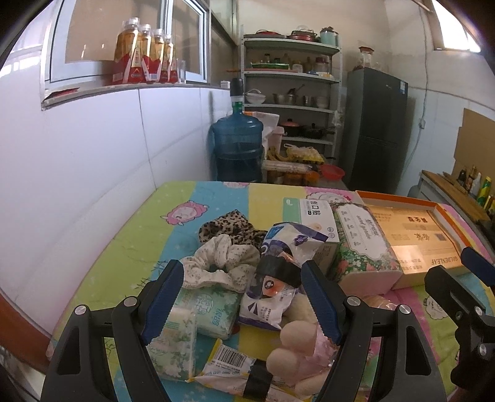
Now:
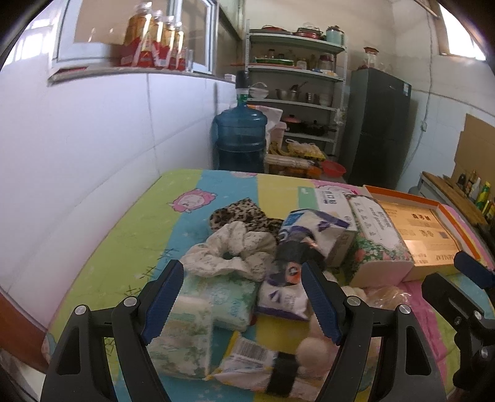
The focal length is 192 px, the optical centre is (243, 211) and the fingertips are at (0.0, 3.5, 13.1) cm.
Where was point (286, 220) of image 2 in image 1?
[268, 233]
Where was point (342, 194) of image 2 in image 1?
[328, 203]
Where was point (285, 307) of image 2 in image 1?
[261, 318]
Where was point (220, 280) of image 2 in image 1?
[204, 292]
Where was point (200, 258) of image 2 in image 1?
[187, 270]
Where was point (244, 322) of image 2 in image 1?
[225, 331]
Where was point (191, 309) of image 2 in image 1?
[177, 318]
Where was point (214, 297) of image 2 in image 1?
[198, 308]
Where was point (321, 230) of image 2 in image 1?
[298, 244]
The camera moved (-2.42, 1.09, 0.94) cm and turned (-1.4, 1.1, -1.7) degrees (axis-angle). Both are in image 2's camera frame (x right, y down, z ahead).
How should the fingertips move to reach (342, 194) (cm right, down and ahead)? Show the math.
Same point in image 1: (328, 203)
Lens distortion: too large to triangulate
Estimated depth ≈ 23.9 cm
Right of the camera ≈ 13.6 cm
Down from the camera ≈ -2.4 cm
From the fingertips = (right, down, depth) - fingertips = (13.6, -2.4, 23.9) - (0.0, 3.5, 13.1) = (13.6, -5.9, 10.8) cm
Would the fingertips close on that exact spot? no
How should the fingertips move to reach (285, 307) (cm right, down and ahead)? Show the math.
Same point in image 1: (261, 318)
Lens distortion: too large to triangulate
Estimated depth ≈ 14.1 cm
Right of the camera ≈ 3.4 cm
Down from the camera ≈ 7.9 cm
From the fingertips = (right, down, depth) - fingertips = (3.4, 7.9, 14.1) - (0.0, 3.5, 13.1) = (3.4, 4.4, 1.0) cm
Would the fingertips close on that exact spot? no
